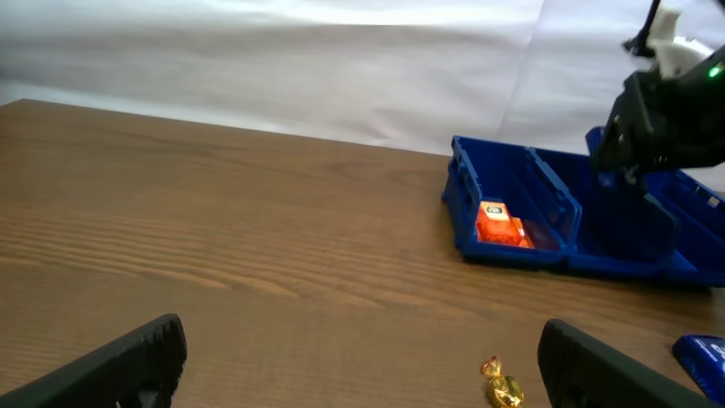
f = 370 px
- Need depth of the gold-wrapped candy from the camera.
(a) 3.2 inches (b) 10.2 inches (c) 5.7 inches (d) 1.8 inches
- b
- Which way, and how far, should the hand shift sideways to be centered on the gold-wrapped candy?
(a) right 3.8 inches (b) left 3.8 inches
- a
